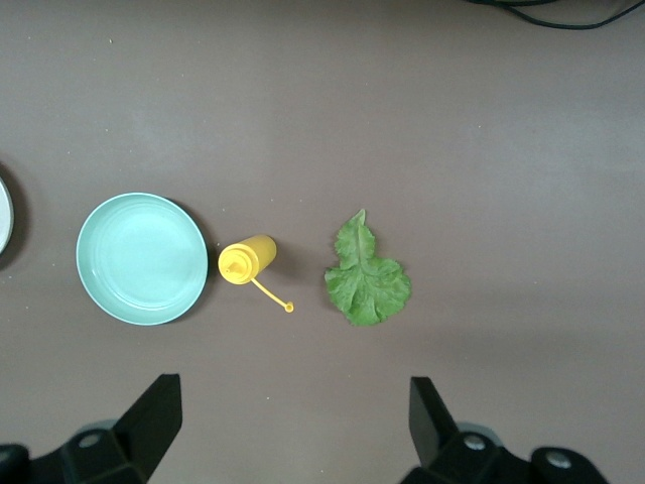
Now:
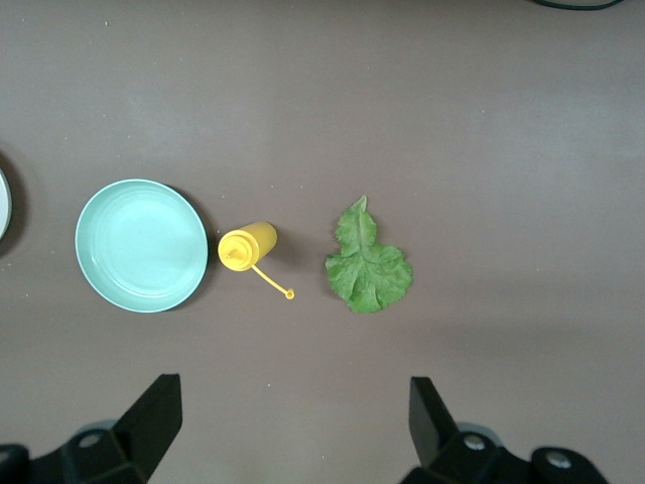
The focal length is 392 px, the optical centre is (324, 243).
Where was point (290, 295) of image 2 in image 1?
[290, 308]
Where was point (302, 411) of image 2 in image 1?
[302, 424]
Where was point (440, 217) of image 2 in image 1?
[438, 230]
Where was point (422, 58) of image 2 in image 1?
[420, 75]
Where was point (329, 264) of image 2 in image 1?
[328, 277]
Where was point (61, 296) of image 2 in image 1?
[62, 309]
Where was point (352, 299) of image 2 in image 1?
[351, 312]
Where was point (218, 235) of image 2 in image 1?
[218, 248]
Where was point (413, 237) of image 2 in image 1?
[412, 250]
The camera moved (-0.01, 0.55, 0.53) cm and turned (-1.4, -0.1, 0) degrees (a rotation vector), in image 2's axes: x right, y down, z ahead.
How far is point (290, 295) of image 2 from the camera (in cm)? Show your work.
Same point in image 1: (290, 308)
Lens distortion: small
With the camera's turn undone = (290, 308) rotated by (1.4, 0.1, 0) degrees = (291, 298)
Parallax in y = 298 - 295 = 3 px, too small to triangulate
Depth by eye ≈ 45.4 cm
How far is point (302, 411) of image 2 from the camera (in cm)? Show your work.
Same point in image 1: (302, 424)
Lens distortion: small
With the camera's turn undone = (302, 424) rotated by (1.4, 0.1, 0) degrees = (303, 412)
Parallax in x = 303 - 302 = 1 px, too small to triangulate
Depth by eye ≈ 62.5 cm
